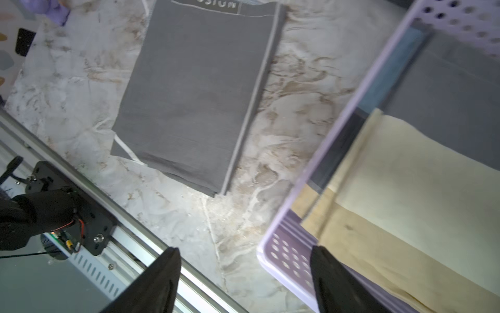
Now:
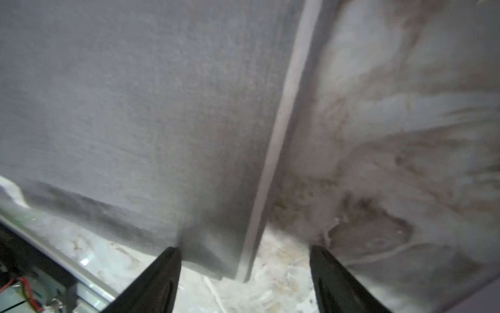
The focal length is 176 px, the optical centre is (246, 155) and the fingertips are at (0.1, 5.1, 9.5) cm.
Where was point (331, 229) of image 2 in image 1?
[255, 176]
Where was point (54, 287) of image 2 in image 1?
[104, 224]
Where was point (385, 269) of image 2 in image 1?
[272, 190]
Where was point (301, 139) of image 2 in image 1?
[247, 144]
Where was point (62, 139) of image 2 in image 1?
[164, 136]
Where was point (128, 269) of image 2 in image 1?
[160, 208]
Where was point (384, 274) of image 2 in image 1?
[272, 192]
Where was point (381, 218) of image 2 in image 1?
[269, 171]
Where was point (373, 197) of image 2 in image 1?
[267, 163]
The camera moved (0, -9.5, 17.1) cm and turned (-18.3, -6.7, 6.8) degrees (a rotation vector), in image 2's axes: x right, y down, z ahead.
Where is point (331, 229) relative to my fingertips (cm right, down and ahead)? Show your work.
Same point in image 1: (255, 176)
Lens distortion: small
Without the rotation = (255, 176) rotated by (18.3, 6.7, -6.8) degrees = (275, 117)
Parallax in y = 117 - 229 = -112 px
Pixels from centre = 117 - 155 = -38 px
Depth = (focal length * move down - pixels from centre * move ahead) / parallax = (176 * (-9.5) - (-38) * 17.1) / (-112) = (-1672 - (-649.8)) / (-112) = -1022.2 / (-112) = 9.1 cm
Right of the camera ~ 4.4 cm
Down from the camera ~ 3.6 cm
Offset = (right, down, depth) - fingertips = (4.4, 3.6, 9.1) - (0.1, 5.1, 9.5) = (4.3, -1.5, -0.4) cm
Would the fingertips close on that exact spot? maybe
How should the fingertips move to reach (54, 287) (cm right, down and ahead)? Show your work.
Same point in image 1: (104, 224)
Lens distortion: small
Without the rotation = (104, 224) rotated by (18.3, 6.7, -6.8) degrees = (149, 174)
Parallax in y = 174 - 287 = -113 px
Pixels from centre = 174 - 155 = 19 px
Depth = (focal length * move down - pixels from centre * move ahead) / parallax = (176 * (-9.5) - 19 * 17.1) / (-113) = (-1672 - 324.9) / (-113) = -1996.9 / (-113) = 17.7 cm
Right of the camera ~ -19.4 cm
Down from the camera ~ 12.4 cm
Offset = (right, down, depth) - fingertips = (-19.4, 12.4, 17.7) - (0.1, 5.1, 9.5) = (-19.5, 7.3, 8.2) cm
Would the fingertips close on that exact spot? no
